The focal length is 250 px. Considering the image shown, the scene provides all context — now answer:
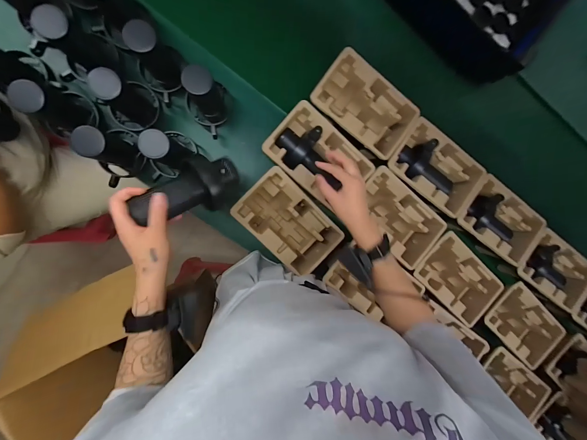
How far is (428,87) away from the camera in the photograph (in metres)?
0.752

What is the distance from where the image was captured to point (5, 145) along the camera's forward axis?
0.544m

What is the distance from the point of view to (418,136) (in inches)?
23.70

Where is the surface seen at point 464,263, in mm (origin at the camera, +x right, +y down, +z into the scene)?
(429, 109, 625)

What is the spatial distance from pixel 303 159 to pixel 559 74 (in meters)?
0.925

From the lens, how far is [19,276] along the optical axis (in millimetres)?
1285

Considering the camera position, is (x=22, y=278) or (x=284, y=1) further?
(x=22, y=278)

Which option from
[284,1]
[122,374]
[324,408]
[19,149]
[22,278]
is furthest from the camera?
[22,278]

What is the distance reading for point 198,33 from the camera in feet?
2.587

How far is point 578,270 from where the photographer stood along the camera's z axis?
676 millimetres

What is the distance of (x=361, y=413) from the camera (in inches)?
7.49

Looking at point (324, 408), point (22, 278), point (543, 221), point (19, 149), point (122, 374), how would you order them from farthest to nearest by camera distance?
point (22, 278) → point (543, 221) → point (19, 149) → point (122, 374) → point (324, 408)

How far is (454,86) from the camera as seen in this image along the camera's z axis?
71.7 centimetres

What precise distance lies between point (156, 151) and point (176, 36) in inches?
10.89

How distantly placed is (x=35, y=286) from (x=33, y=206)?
1.093m

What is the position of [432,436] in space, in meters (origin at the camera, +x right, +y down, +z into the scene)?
(0.100, 0.155, 0.178)

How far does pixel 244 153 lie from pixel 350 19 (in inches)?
18.87

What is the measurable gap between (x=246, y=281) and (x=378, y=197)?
374 millimetres

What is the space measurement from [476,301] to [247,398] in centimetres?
70.1

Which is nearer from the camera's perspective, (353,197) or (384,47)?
(353,197)

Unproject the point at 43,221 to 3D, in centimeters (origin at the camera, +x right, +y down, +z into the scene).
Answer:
(-68.6, 0.5, 68.0)

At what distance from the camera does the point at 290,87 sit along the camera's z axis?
2.803 ft

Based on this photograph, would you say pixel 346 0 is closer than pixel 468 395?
No
